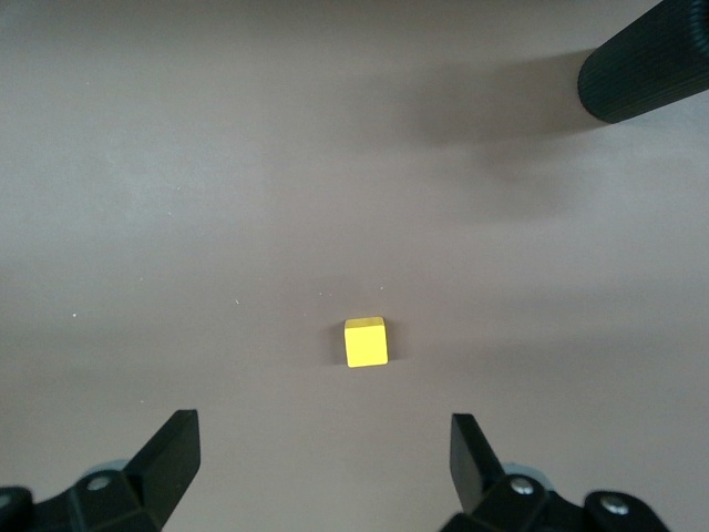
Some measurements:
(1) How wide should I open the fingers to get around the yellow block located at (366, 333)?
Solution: around 4.8 cm
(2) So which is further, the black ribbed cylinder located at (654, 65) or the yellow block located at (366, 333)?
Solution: the yellow block
